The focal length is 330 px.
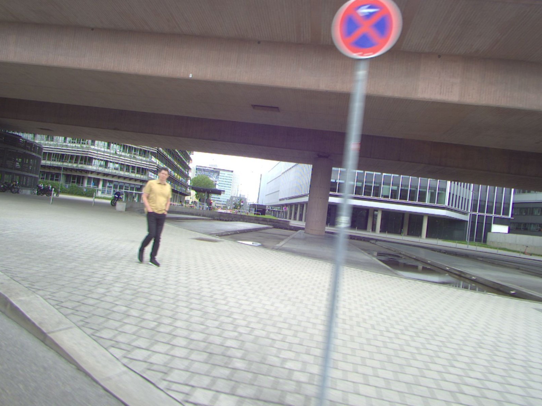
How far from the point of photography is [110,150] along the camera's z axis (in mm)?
77550

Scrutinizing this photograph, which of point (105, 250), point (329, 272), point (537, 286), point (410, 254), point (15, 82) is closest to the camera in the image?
point (105, 250)

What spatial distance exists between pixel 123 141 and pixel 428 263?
36.1 m

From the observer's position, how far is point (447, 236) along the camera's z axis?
217 feet

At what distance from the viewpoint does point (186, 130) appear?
34268 millimetres

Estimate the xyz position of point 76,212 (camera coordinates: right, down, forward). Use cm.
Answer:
(-981, 46, 1736)

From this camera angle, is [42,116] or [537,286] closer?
[537,286]

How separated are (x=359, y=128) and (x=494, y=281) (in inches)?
468

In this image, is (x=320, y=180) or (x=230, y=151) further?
(x=230, y=151)

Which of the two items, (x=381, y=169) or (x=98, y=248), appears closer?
(x=98, y=248)

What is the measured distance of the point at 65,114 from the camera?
3649 cm

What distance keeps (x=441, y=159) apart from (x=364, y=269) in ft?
83.8

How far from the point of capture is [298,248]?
14.5 meters

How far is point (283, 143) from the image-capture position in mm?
32714

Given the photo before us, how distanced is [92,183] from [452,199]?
7103 cm

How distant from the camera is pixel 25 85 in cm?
2357

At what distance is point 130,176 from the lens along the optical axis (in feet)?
266

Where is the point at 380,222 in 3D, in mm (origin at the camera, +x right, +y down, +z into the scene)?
(20641, 3538, 61884)

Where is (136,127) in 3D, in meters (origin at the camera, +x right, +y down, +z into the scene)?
(-13.75, -7.46, 35.12)

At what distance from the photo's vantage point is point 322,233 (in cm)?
3205

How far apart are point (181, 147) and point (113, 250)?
3316 centimetres

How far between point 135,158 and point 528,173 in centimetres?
7504

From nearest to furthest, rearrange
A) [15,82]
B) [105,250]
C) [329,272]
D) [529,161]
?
1. [105,250]
2. [329,272]
3. [15,82]
4. [529,161]
